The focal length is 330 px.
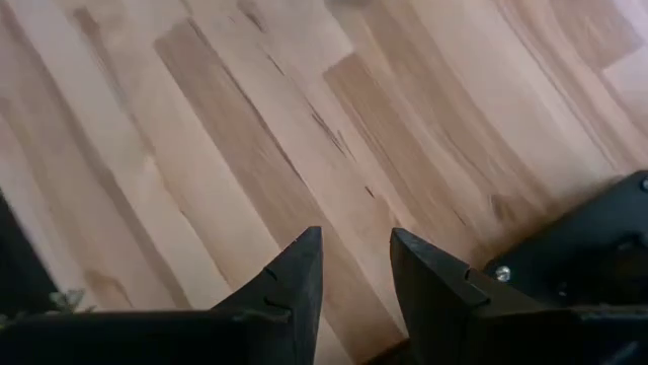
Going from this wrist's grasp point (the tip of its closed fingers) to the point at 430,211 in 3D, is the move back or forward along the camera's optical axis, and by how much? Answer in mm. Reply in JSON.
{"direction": "forward", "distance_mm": 133}

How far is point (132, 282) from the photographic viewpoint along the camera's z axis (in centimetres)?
27.1

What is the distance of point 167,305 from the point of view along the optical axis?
26.8cm

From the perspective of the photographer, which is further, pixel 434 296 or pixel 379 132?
pixel 379 132

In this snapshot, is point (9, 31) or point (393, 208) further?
point (9, 31)

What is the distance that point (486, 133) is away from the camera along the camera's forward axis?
0.776ft

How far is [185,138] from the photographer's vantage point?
262mm

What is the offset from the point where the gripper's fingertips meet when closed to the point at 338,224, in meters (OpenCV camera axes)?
(-0.004, 0.013, 0.141)

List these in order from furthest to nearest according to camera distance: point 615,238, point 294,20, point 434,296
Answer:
point 294,20 → point 615,238 → point 434,296

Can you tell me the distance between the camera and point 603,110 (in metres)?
0.227

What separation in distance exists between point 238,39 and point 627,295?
0.960 feet

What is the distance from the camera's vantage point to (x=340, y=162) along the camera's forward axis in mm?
249

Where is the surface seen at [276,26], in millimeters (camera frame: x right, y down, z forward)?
(-41, -120, 252)

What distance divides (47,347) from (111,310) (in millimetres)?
296

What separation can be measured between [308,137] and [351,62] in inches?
2.56

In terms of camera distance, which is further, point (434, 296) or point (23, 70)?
point (23, 70)

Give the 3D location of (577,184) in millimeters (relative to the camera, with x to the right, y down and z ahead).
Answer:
(175, 1, 230)

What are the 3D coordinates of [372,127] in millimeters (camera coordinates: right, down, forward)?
(31, -41, 246)

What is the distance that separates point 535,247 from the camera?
21.2cm

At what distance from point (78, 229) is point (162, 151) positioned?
102 mm

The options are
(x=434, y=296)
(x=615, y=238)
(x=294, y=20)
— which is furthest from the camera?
(x=294, y=20)

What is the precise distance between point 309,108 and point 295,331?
20.7 centimetres

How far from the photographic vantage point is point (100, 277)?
0.899 feet

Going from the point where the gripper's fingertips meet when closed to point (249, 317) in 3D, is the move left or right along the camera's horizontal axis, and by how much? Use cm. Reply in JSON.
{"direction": "left", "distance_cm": 2.0}

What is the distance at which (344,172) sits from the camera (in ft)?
0.816

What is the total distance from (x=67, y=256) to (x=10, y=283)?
0.176ft

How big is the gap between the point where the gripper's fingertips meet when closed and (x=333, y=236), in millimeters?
144
